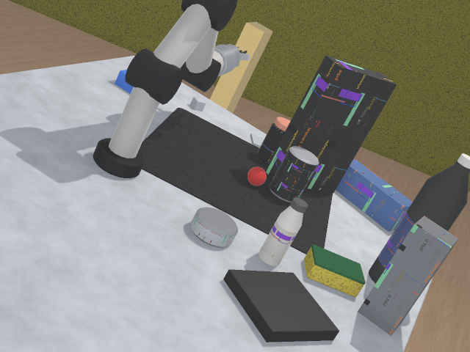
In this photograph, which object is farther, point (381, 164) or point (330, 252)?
point (381, 164)

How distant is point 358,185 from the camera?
179.3 cm

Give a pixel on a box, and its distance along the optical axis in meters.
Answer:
(280, 306), 1.191 meters

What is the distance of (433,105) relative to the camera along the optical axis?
512.1cm

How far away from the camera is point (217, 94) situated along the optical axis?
3.64 m

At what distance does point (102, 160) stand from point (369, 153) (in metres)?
4.00

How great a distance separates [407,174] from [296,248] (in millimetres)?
3857

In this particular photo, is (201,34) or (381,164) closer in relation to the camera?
(201,34)

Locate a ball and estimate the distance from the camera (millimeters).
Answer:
(256,176), 1603 millimeters

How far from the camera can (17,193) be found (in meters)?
1.18

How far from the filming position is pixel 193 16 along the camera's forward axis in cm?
134.7

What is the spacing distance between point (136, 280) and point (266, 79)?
3929mm

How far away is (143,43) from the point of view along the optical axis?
15.635 feet

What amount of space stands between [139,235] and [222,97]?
2451 millimetres

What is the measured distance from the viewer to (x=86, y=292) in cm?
103.7

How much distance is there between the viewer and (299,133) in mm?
1652

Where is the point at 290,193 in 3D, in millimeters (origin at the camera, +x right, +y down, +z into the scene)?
(124, 40, 1619)

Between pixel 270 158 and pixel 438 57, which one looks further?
pixel 438 57

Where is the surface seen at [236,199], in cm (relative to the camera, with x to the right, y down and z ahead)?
(0.4, 5.0, 152.4)
